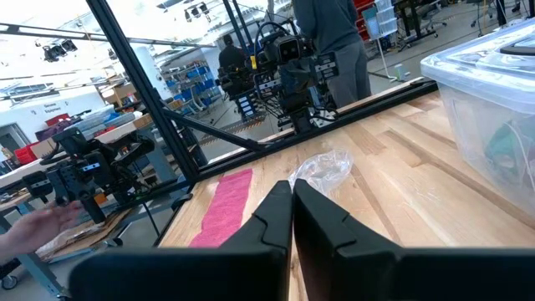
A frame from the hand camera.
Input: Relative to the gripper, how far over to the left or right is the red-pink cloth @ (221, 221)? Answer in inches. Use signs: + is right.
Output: -3.6
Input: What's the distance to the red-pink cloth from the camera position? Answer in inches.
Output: 19.3
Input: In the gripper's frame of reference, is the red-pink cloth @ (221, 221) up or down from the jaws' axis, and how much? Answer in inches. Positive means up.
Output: -9.4
